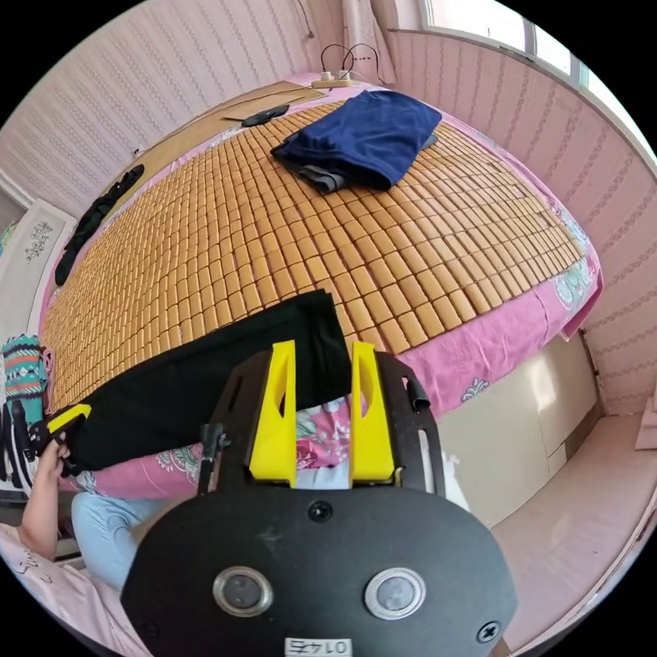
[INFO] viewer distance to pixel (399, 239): 0.236 meters
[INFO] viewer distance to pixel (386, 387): 0.084 meters
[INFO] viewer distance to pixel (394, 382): 0.086 meters
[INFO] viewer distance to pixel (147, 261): 0.323 meters
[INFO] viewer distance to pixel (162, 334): 0.250 meters
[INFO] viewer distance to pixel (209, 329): 0.240 meters
